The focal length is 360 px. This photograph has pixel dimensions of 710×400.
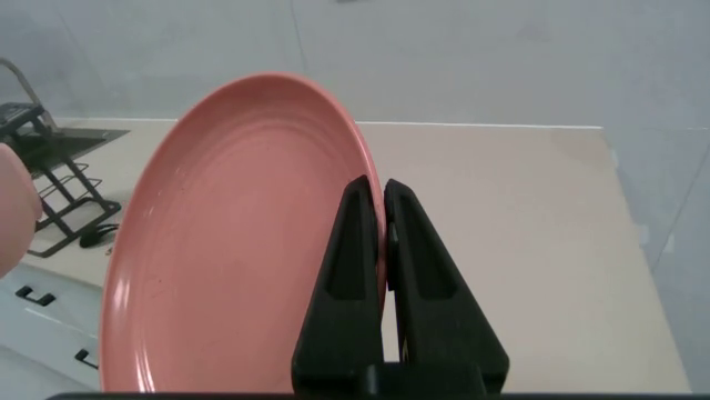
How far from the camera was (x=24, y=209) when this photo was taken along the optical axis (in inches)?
10.25

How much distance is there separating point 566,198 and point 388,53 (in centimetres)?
45.2

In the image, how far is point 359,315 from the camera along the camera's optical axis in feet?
0.24

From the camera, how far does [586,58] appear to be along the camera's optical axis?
643mm

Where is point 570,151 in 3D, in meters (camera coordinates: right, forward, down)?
(0.376, 0.620, -0.086)

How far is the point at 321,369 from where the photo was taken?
2.48 inches

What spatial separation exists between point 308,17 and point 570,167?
593 millimetres

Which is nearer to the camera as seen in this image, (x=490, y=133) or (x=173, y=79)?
(x=490, y=133)

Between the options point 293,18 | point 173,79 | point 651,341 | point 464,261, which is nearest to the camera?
point 651,341

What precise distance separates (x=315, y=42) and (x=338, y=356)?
83.2 centimetres

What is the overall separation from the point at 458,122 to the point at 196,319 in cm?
72.6

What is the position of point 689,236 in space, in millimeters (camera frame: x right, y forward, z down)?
(712, 759, 72)

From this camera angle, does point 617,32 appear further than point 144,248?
Yes

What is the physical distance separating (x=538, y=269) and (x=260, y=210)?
1.230ft

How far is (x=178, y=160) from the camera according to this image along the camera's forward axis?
179 millimetres

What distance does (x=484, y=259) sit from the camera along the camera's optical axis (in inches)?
17.61

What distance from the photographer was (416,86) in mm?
778

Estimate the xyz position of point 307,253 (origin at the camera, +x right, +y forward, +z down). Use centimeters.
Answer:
(-1.7, 14.2, 2.0)

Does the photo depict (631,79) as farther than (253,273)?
Yes

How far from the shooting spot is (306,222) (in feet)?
0.47

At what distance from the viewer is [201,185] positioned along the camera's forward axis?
17.9cm

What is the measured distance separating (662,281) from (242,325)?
1.03 metres

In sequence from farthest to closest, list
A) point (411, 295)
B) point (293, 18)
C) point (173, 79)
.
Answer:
point (173, 79) → point (293, 18) → point (411, 295)
